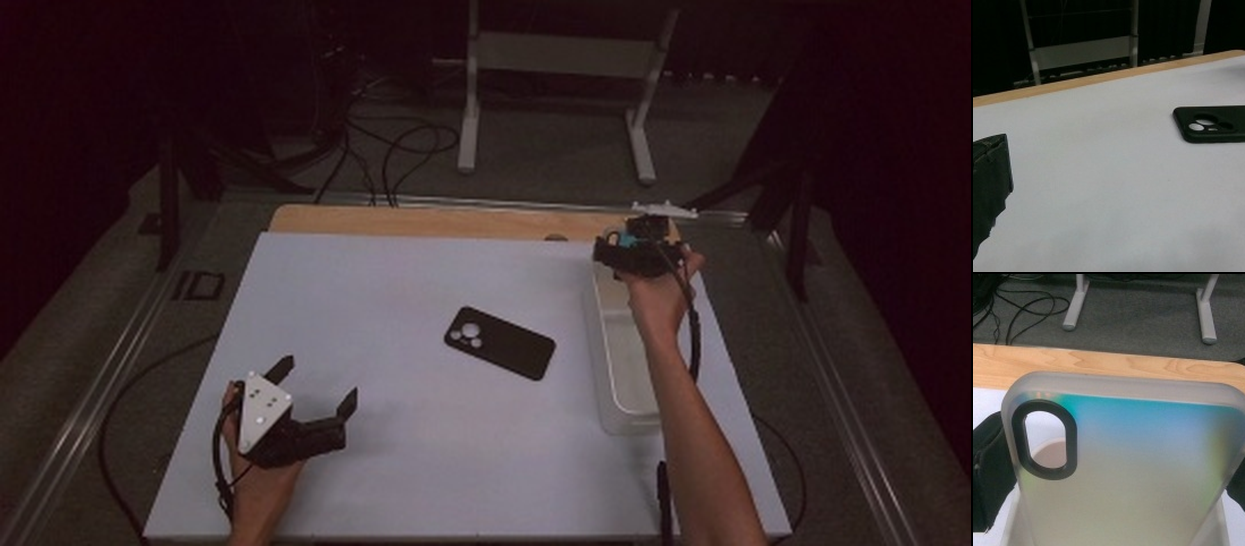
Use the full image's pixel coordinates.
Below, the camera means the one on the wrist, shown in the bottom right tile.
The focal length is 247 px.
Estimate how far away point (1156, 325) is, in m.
1.407
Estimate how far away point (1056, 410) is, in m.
0.063
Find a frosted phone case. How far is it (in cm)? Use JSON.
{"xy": [1145, 461], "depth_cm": 7.0}
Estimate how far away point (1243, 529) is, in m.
0.201
